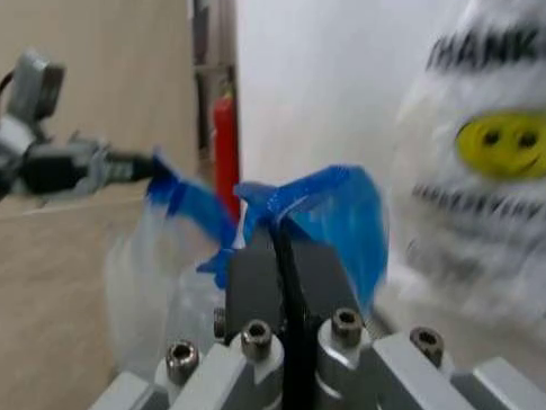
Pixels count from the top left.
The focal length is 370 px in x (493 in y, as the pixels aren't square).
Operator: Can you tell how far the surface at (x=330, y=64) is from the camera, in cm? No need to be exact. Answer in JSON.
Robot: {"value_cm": 76}
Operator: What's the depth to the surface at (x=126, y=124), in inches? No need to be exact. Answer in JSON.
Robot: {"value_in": 82}
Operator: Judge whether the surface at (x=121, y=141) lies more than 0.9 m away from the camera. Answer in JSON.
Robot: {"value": true}
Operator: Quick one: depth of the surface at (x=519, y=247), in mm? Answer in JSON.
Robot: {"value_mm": 444}
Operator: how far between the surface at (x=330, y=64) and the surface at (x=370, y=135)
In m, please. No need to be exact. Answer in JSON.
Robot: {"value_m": 0.15}
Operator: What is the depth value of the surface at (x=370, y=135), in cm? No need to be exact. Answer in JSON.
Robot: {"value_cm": 68}
